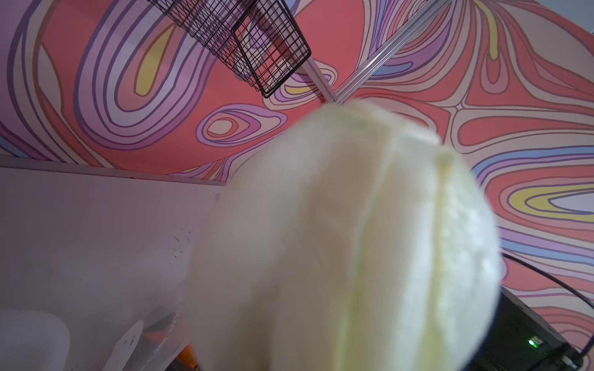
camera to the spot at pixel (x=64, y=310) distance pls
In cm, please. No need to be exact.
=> 29 cm
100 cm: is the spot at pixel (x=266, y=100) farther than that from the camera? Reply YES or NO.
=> NO
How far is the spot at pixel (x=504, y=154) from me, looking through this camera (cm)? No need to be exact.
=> 50 cm
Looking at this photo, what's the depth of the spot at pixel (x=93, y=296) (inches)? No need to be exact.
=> 12 in
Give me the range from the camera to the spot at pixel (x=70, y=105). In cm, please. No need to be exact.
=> 35 cm
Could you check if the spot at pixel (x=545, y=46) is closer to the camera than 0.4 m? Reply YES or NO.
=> NO
